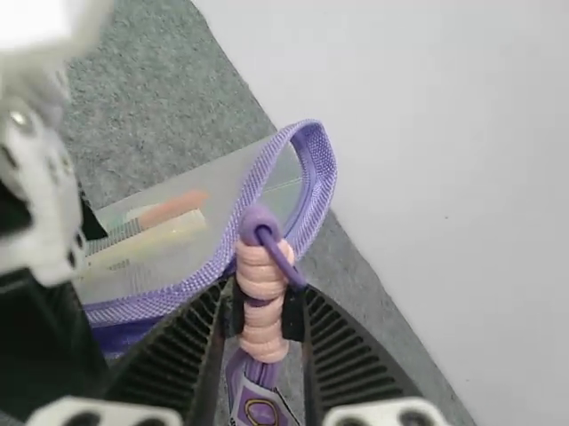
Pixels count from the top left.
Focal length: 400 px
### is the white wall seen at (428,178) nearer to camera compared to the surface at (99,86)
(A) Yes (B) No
B

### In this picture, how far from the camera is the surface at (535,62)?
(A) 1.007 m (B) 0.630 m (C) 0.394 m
C

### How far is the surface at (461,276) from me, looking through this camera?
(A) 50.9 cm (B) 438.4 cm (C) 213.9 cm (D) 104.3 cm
A

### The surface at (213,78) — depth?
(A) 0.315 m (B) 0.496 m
B

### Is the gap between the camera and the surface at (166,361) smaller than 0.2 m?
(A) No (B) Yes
B

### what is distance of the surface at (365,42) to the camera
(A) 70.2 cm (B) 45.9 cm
B

